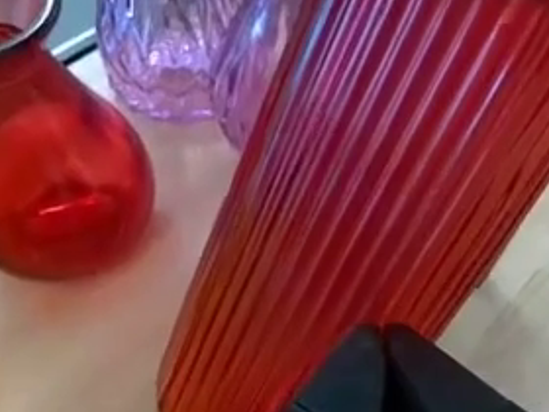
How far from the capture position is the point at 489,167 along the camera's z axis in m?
0.101

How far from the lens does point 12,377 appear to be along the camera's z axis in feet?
0.711

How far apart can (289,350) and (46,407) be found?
125mm

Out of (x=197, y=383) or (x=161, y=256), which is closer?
(x=197, y=383)

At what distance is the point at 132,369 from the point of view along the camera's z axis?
21.9 centimetres

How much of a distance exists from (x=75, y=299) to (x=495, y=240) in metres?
0.169

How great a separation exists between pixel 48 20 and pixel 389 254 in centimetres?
11.0

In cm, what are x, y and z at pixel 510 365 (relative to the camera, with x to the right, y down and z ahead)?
(10.3, 7.0, 26.6)

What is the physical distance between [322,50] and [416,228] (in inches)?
1.32

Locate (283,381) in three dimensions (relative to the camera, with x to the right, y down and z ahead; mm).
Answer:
(2, 34, 123)

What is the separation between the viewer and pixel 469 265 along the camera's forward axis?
0.362 feet

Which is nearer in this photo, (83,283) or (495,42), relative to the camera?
(495,42)

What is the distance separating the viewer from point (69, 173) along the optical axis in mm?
202

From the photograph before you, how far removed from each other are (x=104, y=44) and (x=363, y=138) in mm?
185

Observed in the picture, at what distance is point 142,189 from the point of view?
227mm

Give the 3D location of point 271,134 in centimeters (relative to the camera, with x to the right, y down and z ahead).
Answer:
(0.0, -1.3, 11.6)

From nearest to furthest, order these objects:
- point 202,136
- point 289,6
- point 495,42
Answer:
1. point 495,42
2. point 289,6
3. point 202,136

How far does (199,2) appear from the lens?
0.239 meters

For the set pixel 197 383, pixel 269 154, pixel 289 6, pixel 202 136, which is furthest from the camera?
pixel 202 136

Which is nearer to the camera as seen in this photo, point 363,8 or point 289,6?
point 363,8

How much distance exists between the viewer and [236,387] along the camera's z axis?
13.0 centimetres

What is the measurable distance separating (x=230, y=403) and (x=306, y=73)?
6.9cm

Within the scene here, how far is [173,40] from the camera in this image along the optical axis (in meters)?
0.248
